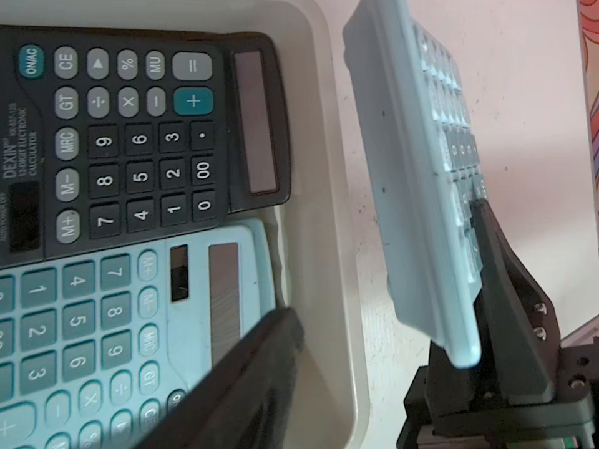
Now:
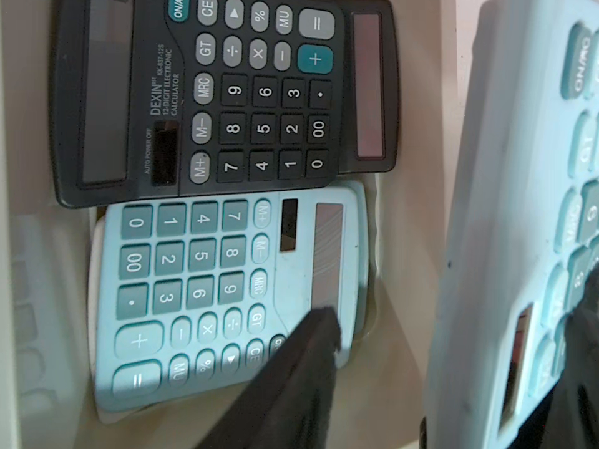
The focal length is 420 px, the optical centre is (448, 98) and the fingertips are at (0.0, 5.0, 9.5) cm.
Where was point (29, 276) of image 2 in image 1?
out of view
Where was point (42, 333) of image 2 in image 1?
out of view
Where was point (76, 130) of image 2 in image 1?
out of view
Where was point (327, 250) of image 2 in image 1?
[224, 292]
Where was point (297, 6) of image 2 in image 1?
[169, 51]
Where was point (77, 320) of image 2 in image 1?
out of view
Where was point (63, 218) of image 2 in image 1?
out of view
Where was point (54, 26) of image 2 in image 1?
out of view
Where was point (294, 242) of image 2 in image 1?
[186, 290]
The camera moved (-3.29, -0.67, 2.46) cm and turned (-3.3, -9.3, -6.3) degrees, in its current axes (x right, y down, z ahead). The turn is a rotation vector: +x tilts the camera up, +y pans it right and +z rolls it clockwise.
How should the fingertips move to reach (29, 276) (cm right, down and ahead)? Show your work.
Same point in image 1: out of view, so can't triangulate
Estimated depth ~ 17.6 cm
Right of the camera ~ -17.6 cm
Down from the camera ~ 7.0 cm
From the fingertips = (right, down, depth) - fingertips = (-17.6, 7.0, 17.6) - (0.0, 5.0, 9.5) = (-17.6, 2.0, 8.1) cm
Between the fingers? no
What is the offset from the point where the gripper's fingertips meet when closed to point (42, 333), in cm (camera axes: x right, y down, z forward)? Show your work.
Same point in image 1: out of view, so can't triangulate
Estimated depth ~ 18.8 cm
Right of the camera ~ -18.2 cm
Down from the camera ~ 9.9 cm
From the fingertips = (right, down, depth) - fingertips = (-18.2, 9.9, 18.8) - (0.0, 5.0, 9.5) = (-18.2, 4.9, 9.3) cm
Between the fingers? no
